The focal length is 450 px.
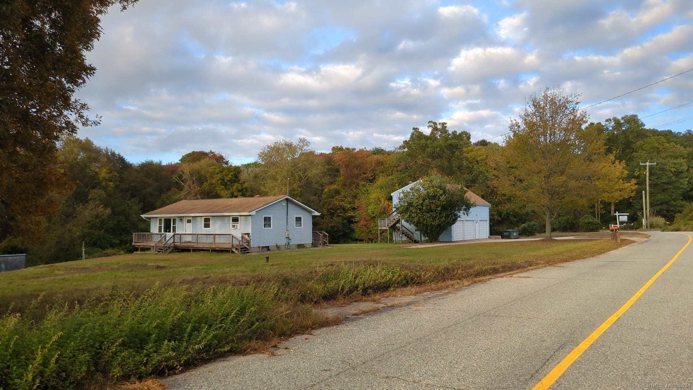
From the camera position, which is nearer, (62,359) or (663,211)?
(62,359)

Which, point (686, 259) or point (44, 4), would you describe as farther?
point (686, 259)

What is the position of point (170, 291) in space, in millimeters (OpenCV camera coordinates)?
(-2932, 1618, 7477)

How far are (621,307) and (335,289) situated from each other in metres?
5.58

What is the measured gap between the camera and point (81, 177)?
43594 millimetres

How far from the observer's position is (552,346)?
19.0ft

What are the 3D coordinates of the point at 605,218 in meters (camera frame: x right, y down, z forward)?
(38.73, 3.48, 66.88)

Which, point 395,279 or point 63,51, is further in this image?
point 395,279

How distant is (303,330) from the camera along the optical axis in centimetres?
681

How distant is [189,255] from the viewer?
97.6ft

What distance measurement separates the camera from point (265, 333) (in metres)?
6.41

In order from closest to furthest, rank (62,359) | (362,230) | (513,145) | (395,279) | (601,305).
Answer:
(62,359), (601,305), (395,279), (513,145), (362,230)

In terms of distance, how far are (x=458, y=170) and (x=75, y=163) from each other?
40.0 metres

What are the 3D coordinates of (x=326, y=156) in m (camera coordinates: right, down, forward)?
(-2.72, -5.27, 60.78)

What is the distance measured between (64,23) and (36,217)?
15.6 feet

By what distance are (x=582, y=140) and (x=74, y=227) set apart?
1613 inches

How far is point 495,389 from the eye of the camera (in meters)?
4.36

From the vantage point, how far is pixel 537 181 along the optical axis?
32.1 meters

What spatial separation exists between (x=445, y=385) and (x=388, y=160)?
54.3 m

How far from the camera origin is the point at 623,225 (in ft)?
190

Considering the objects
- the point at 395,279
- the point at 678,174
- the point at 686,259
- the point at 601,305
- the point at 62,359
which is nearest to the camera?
the point at 62,359

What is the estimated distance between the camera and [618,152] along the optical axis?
69375 mm

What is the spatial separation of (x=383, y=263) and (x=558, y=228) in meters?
50.5
